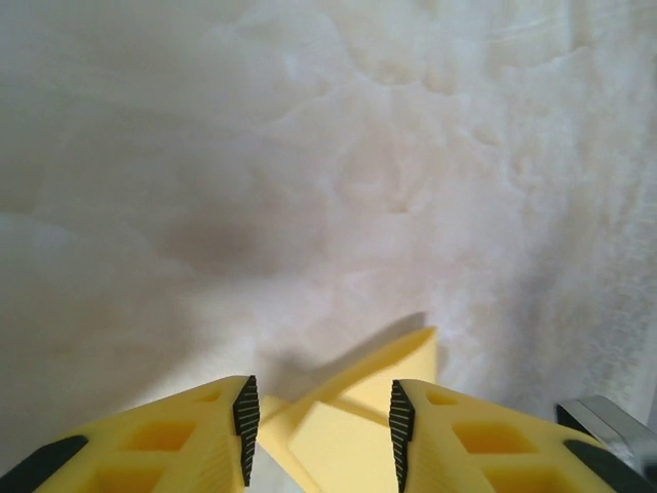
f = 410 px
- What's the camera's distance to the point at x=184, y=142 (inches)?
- 3.6 inches.
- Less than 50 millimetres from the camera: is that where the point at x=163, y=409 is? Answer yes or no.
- No.
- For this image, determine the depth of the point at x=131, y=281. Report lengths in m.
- 0.090 metres.
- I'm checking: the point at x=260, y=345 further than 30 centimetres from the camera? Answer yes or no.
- No.
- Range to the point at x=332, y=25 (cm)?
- 11.1 centimetres.
